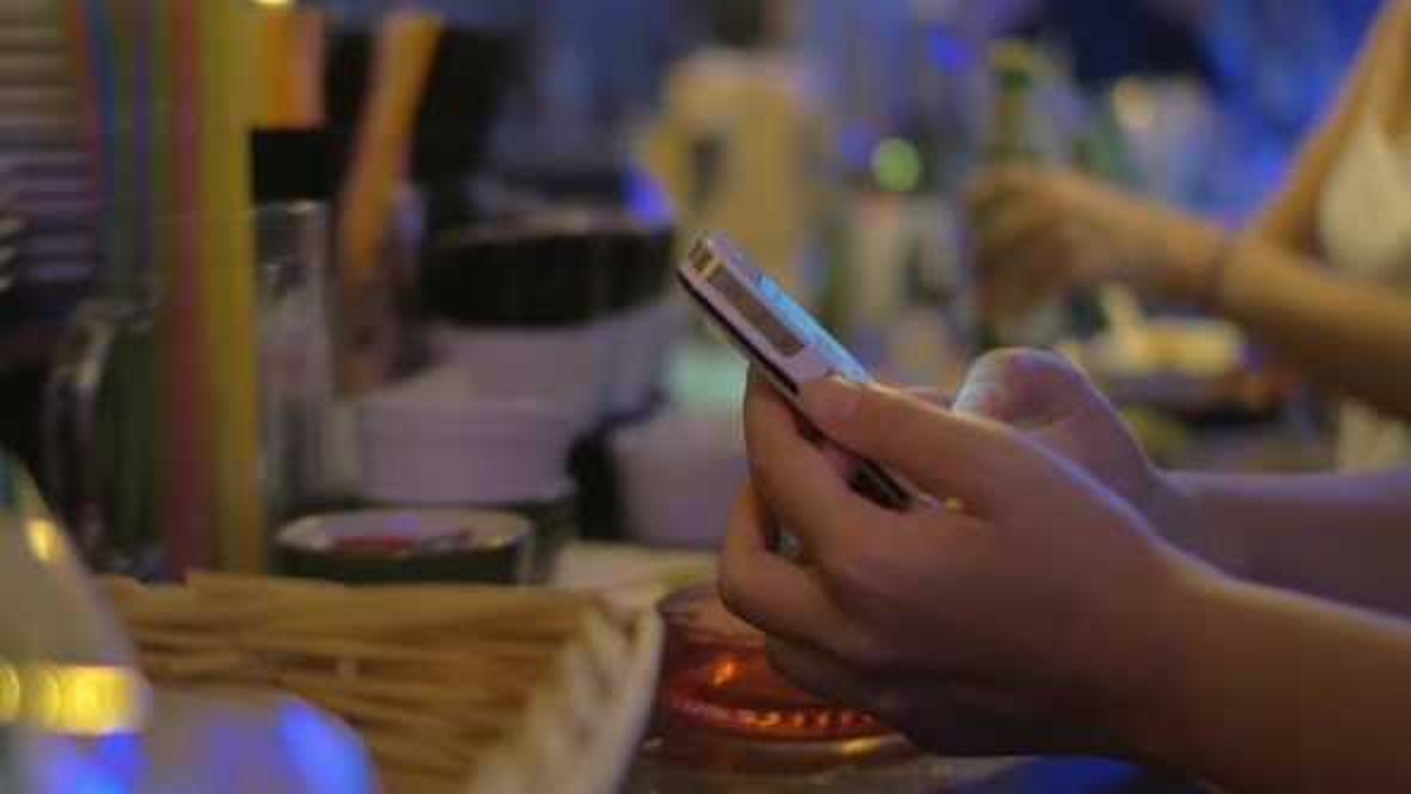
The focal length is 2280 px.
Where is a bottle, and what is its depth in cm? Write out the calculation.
Location: (1005, 147)
Edge pixels: (984, 352), (1017, 39)
Span in the image = √((1017 - 984)² + (352 - 39)²) = 315 px
Physical span ≈ 23.6 cm
Distance from the camera = focal length × physical span / span in the image = 2280 × 23.6 / 315 = 170.8 cm
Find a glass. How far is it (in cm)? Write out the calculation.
Location: (192, 391)
Edge pixels: (139, 577), (249, 214)
Span in the image = √((249 - 139)² + (577 - 214)²) = 379 px
Physical span ≈ 14.9 cm
Distance from the camera = focal length × physical span / span in the image = 2280 × 14.9 / 379 = 89.6 cm
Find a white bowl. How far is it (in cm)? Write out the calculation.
Location: (460, 443)
Edge pixels: (359, 438), (570, 446)
Span in the image = √((570 - 359)² + (446 - 438)²) = 211 px
Physical span ≈ 9.6 cm
Distance from the camera = focal length × physical span / span in the image = 2280 × 9.6 / 211 = 103.7 cm
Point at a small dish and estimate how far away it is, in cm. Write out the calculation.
Location: (410, 546)
Edge pixels: (276, 546), (532, 546)
Span in the image = 532 - 276 = 256 px
Physical span ≈ 10.2 cm
Distance from the camera = focal length × physical span / span in the image = 2280 × 10.2 / 256 = 90.8 cm
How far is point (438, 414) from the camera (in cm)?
103.4
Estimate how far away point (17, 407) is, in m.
0.970
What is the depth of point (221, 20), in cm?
89.4
